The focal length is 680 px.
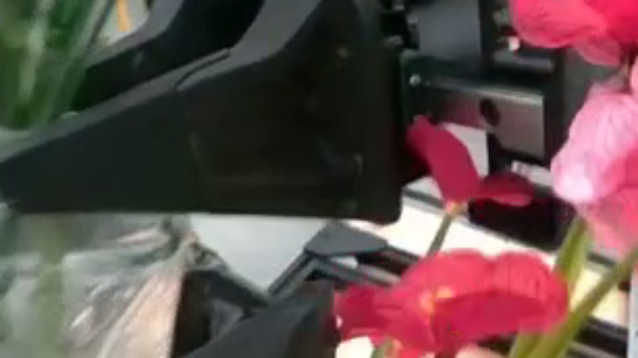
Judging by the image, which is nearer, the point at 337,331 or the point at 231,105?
the point at 337,331

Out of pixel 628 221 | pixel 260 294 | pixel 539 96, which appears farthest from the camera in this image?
pixel 260 294

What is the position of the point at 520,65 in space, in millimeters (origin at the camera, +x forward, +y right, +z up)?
(138, 43, 24)

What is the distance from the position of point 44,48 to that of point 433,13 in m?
0.083

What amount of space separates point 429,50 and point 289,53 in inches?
1.25

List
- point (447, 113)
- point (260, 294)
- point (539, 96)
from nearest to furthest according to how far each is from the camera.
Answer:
point (539, 96) → point (447, 113) → point (260, 294)

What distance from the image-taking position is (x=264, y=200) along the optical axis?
15.7cm

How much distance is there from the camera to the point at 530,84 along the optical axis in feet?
0.430

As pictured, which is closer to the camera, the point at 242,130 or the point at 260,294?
the point at 242,130

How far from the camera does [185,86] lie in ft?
0.479

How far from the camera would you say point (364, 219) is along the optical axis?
16.2 centimetres

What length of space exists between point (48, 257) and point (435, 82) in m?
0.086

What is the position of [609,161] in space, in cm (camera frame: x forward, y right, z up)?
(10.2, 4.7, 0.3)

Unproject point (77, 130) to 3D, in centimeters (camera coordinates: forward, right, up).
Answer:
(14.1, -4.5, 0.9)

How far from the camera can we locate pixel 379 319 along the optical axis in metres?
0.104

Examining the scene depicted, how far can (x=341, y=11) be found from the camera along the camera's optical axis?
14.6 cm

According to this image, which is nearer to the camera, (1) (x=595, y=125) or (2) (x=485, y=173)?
(1) (x=595, y=125)

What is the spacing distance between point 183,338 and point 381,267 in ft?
0.570

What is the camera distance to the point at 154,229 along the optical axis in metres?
0.155

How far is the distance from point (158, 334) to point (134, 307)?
0.043 ft

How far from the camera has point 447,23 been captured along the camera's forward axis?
154 mm

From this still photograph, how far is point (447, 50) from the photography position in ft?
0.499

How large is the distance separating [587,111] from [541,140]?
23 millimetres
